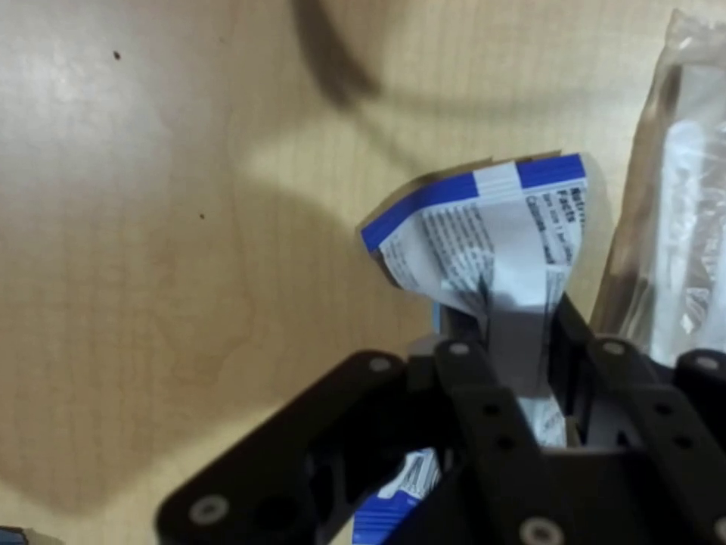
viewer distance to the point at (269,262) (cm):
18.9
the point at (88,334) camera range (cm):
20.2
front-most of the point at (370,387), the point at (494,270):
point at (370,387)
distance the point at (565,240) to the point at (494,270) (cm):
2.1
the point at (51,107) z distance from camera (cm):
17.9
camera range to the point at (565,240) (cm):
14.8
distance camera to the point at (271,151) (cm):
17.8
